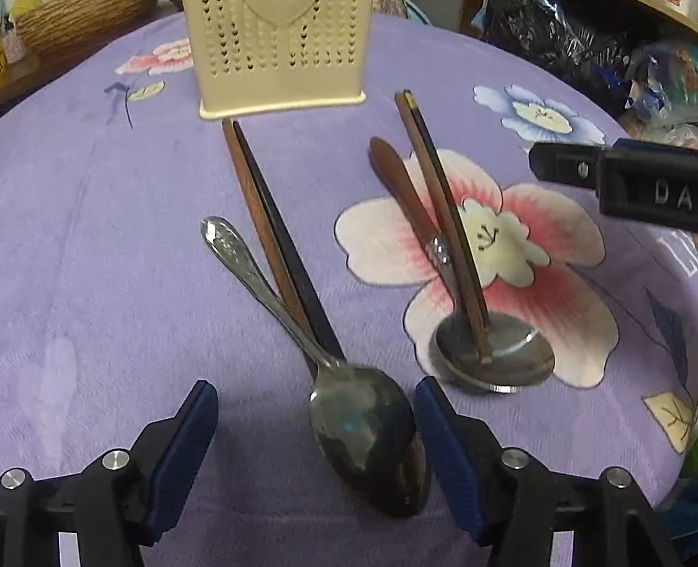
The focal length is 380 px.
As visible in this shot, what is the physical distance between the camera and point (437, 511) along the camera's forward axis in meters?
0.106

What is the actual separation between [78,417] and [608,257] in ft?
0.911

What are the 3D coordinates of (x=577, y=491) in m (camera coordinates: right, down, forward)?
(0.054, 0.047, 0.067)

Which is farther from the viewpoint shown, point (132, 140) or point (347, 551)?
point (132, 140)

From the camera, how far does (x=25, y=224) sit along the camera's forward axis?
17.6cm

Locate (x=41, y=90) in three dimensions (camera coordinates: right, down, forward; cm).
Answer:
(-42.2, -27.5, 35.0)

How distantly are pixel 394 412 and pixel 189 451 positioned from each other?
63 mm

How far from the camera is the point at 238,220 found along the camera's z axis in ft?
0.605

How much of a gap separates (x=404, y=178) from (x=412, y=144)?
2.32 inches

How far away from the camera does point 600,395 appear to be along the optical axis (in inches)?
5.25

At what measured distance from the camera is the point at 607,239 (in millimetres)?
200

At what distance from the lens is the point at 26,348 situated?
0.411 feet

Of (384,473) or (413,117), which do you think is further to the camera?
(413,117)

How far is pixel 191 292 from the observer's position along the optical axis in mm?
154

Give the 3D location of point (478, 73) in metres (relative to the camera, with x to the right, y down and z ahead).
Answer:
(0.150, -0.235, 0.366)

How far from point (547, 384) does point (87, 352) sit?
7.49 inches

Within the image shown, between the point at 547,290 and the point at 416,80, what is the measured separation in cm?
25.7

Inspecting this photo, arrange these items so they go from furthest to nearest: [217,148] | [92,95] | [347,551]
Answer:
1. [92,95]
2. [217,148]
3. [347,551]

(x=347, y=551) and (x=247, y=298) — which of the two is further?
(x=247, y=298)

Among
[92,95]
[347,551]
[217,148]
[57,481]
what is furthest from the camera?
[92,95]

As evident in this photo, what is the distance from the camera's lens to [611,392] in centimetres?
13.4

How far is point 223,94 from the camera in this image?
24.7cm

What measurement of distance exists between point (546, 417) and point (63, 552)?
0.185 m
